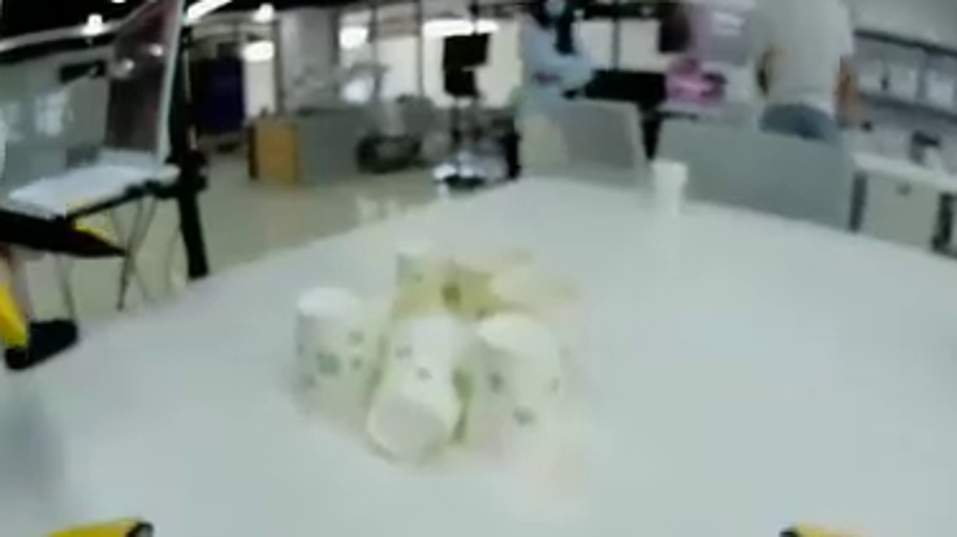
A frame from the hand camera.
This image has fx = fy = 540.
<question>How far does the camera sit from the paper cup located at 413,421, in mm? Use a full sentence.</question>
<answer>The depth of the paper cup located at 413,421 is 325 mm.</answer>
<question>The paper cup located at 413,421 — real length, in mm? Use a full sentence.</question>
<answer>End to end, the paper cup located at 413,421 spans about 106 mm.</answer>
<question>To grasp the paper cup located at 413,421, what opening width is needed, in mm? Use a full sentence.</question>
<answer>A gripper closing on the paper cup located at 413,421 needs an opening of about 51 mm.</answer>
